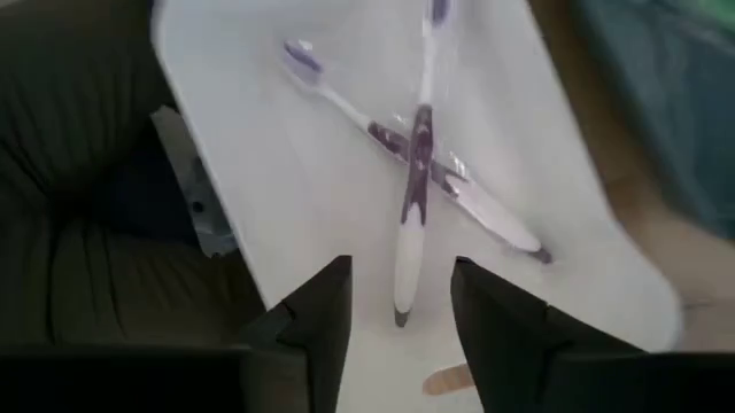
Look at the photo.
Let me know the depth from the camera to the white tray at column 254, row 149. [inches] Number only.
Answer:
8.4
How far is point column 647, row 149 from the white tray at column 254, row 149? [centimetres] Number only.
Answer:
20.5
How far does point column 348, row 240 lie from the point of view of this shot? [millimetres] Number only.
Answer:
211
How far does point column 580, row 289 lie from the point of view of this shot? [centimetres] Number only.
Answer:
18.8
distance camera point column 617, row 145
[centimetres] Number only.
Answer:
18.6
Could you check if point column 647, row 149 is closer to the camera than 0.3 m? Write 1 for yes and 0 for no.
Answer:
1
